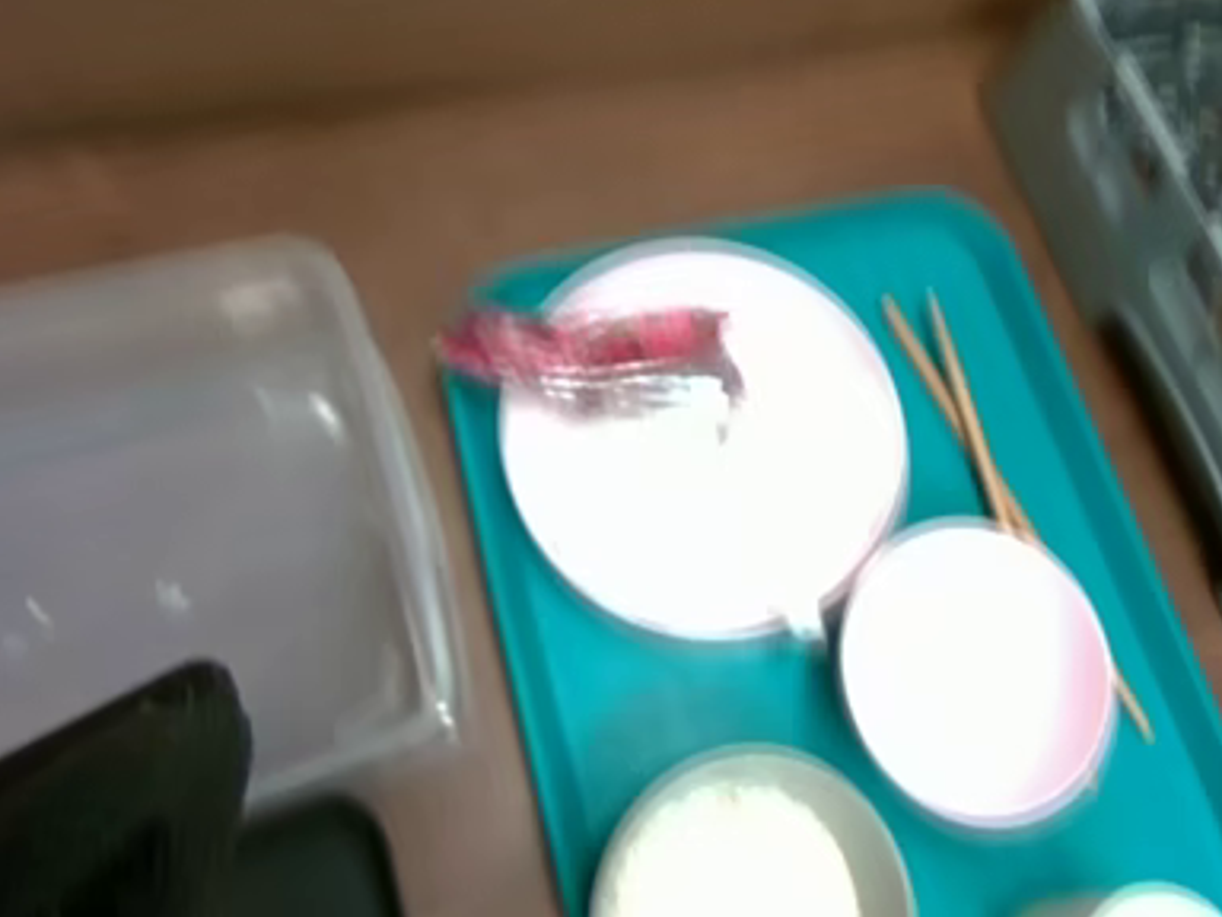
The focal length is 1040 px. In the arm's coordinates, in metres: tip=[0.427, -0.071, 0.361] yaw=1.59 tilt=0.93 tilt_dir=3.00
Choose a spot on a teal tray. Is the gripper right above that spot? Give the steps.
Teal tray: pixel (631, 698)
Where the gripper would land: (547, 820)
Gap right in the image ≈ 0.032 m
Gap up in the image ≈ 0.048 m
Image right, in the arm's axes = (cos(yaw), sin(yaw)) = (cos(1.59), sin(1.59)) = (-0.019, 1.000)
Image up, in the arm's axes = (-sin(yaw), cos(yaw)) = (-1.000, -0.019)
Move = gap right · image right + gap up · image up = 0.032 · (-0.019, 1.000) + 0.048 · (-1.000, -0.019) = (-0.049, 0.031) m
New position = tip + move = (0.427, -0.071) + (-0.049, 0.031) = (0.378, -0.040) m
Distance to move = √((-0.049)² + 0.031²) = 0.058 m
Lined up (within 0.02 m)? 0.058 ≥ 0.02, so no
